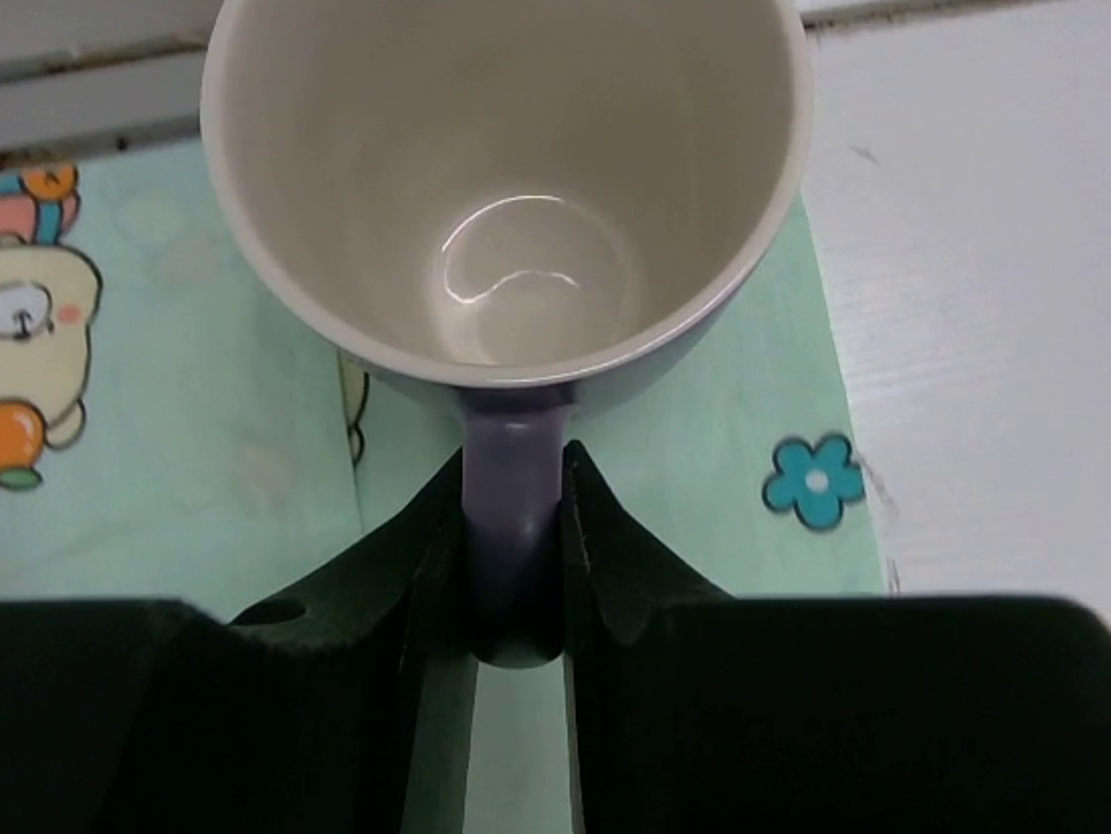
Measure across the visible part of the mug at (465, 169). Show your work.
Actual size: about 7.8 cm
Opposite edges: (222, 9), (704, 327)
Size in the image = sqrt((704 - 222)^2 + (327 - 9)^2) = 577 px
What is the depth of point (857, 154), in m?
0.217
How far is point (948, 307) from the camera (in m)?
0.210
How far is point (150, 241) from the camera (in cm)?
21.5
